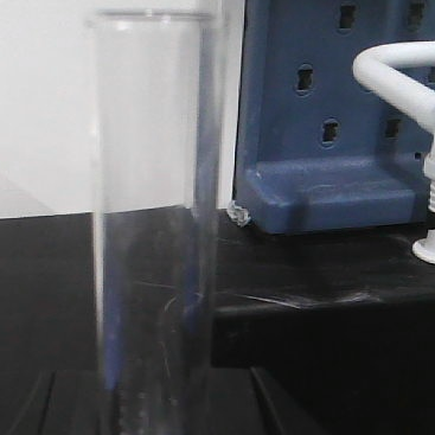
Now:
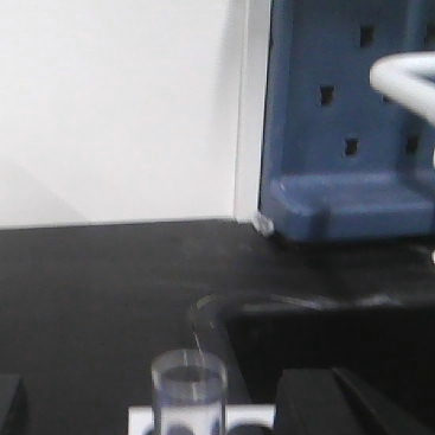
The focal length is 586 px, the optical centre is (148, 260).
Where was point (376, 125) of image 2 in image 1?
[355, 108]
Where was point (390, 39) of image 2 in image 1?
[372, 19]
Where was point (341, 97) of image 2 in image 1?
[320, 81]
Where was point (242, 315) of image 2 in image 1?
[218, 321]
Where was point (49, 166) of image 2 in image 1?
[9, 155]
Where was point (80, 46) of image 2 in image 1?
[38, 25]
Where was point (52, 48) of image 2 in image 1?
[7, 26]
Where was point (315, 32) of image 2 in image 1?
[293, 9]
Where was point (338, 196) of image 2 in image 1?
[316, 185]
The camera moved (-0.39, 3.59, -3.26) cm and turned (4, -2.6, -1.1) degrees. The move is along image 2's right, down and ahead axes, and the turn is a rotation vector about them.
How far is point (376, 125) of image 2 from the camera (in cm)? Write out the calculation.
In image 1: (355, 108)
Lens distortion: small
Corrected for the turn = (355, 108) rotated by (-4, 2.6, 1.1) degrees = (384, 153)
Shift in y = 153 - 125 = 28 px
Pixels from centre = 153 - 260 = -107 px
Depth = (focal length · move down - pixels from centre · move ahead) / shift = (586 · 3.59 - (-107) · (-3.26)) / 28 = (2103.74 - 348.82) / 28 = 1754.92 / 28 = 62.7 cm
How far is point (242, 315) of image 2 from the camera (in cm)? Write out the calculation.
In image 1: (218, 321)
Lens distortion: small
Corrected for the turn = (218, 321) rotated by (-4, 2.6, 1.1) degrees = (244, 365)
Shift in y = 365 - 315 = 50 px
Pixels from centre = 365 - 260 = 105 px
Depth = (focal length · move down - pixels from centre · move ahead) / shift = (586 · 3.59 - 105 · (-3.26)) / 50 = (2103.74 - (-342.3)) / 50 = 2446.04 / 50 = 48.9 cm
